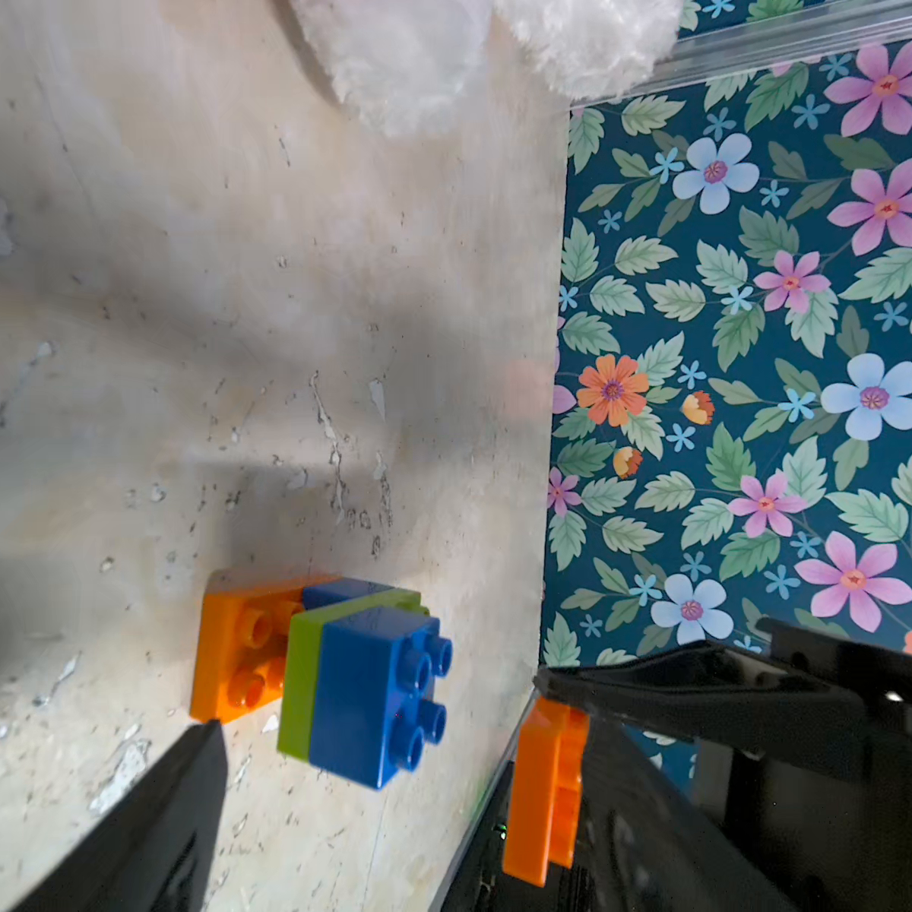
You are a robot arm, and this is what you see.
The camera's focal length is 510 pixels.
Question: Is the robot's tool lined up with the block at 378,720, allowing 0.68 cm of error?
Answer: no

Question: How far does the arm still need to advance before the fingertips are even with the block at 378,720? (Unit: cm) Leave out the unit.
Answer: 1.7

